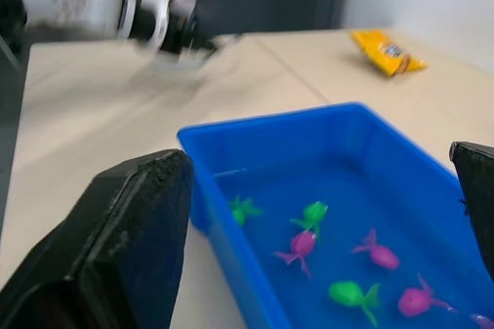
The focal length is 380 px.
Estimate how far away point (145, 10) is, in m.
0.436
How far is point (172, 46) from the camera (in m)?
0.482
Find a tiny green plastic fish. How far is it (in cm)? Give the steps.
Position in the image: (347, 293)
Opposite edges: (338, 302), (378, 304)
Size in pixels = √((378 − 338)² + (304 − 302)²) = 40 px
True size ≈ 2.9 cm
Distance from the camera = focal length × true size / size in pixels = 380 × 2.9 / 40 = 27.6 cm
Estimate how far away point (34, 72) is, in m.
0.559
